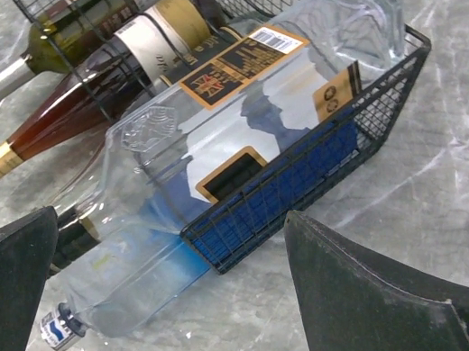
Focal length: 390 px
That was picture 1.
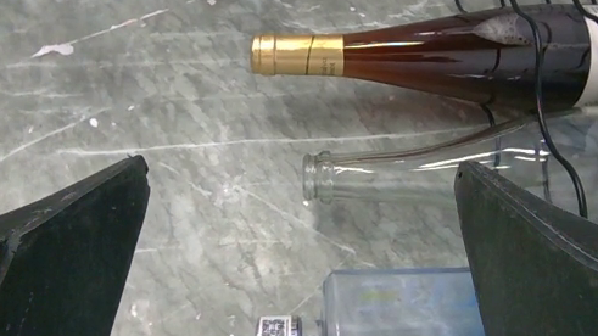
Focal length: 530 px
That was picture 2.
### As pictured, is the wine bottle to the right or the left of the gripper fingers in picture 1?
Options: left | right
left

